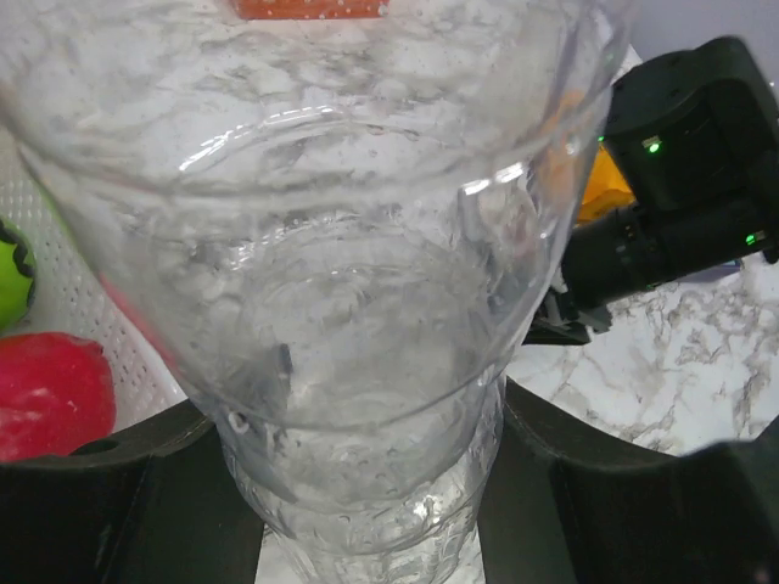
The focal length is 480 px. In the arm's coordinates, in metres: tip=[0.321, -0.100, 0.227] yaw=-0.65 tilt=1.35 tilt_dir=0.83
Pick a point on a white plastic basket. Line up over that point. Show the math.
White plastic basket: at (71, 304)
Spot straight below the gripper: (273, 452)
Gap right in the image ~ -0.132 m
Gap up in the image ~ 0.073 m
Image right, in the arm's axes = (cos(yaw), sin(yaw)) = (cos(-0.65), sin(-0.65)) = (0.796, -0.605)
Image up, in the arm's axes = (-sin(yaw), cos(yaw)) = (0.605, 0.796)
Move = gap right * image right + gap up * image up = -0.132 * (0.796, -0.605) + 0.073 * (0.605, 0.796) = (-0.061, 0.138) m
Target = tip + move = (0.321, -0.100) + (-0.061, 0.138) = (0.260, 0.038) m
Distance to move = sqrt((-0.061)**2 + 0.138**2) = 0.151 m
Lined up before moving (within 0.02 m)? 0.151 >= 0.02, so no
